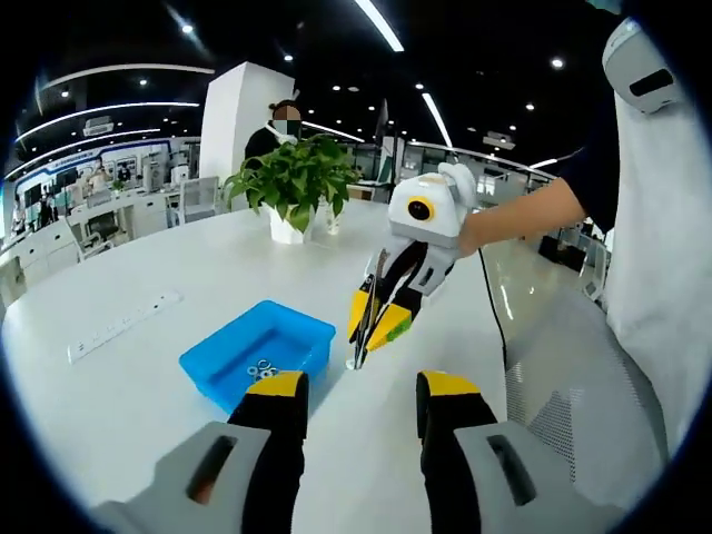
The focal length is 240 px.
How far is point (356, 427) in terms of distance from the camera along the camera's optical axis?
0.687 feet

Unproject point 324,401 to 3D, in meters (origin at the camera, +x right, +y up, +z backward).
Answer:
(-0.042, -0.153, -0.238)

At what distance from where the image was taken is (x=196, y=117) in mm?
3518

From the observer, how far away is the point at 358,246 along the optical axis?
2.468 feet

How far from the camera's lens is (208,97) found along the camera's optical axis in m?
2.35

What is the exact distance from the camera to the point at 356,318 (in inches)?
8.14

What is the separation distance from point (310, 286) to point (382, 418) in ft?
1.04

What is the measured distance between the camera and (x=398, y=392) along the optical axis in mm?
262

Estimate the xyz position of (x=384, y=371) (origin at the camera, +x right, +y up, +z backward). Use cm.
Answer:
(3.1, -13.8, -29.4)

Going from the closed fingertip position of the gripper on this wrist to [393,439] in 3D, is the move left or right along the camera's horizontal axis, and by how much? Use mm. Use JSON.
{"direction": "right", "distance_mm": 30}

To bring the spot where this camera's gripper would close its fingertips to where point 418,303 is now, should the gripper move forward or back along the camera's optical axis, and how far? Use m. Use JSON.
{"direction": "forward", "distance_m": 0.091}

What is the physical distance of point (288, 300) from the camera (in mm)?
421

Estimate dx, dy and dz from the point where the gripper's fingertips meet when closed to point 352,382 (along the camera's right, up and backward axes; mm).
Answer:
(-15, -84, -155)

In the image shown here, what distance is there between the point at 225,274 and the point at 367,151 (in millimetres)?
5396

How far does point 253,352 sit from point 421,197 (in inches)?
11.24

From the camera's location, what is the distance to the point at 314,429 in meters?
0.20

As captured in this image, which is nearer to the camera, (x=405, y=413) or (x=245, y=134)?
(x=405, y=413)

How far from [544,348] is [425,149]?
576.9 cm

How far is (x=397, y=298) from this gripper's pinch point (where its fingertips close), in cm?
10.2

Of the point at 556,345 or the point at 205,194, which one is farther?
the point at 205,194

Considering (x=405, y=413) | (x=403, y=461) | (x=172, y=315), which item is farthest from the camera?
(x=172, y=315)

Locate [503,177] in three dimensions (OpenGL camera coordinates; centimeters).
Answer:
(345.6, 220.1, -465.0)

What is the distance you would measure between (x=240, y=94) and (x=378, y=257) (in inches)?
133.22

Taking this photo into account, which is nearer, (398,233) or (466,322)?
(398,233)

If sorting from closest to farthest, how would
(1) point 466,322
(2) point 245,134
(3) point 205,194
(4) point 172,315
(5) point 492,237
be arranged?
(5) point 492,237
(4) point 172,315
(1) point 466,322
(3) point 205,194
(2) point 245,134

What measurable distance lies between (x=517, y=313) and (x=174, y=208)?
3.88 metres

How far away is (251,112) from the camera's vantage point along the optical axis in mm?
2465
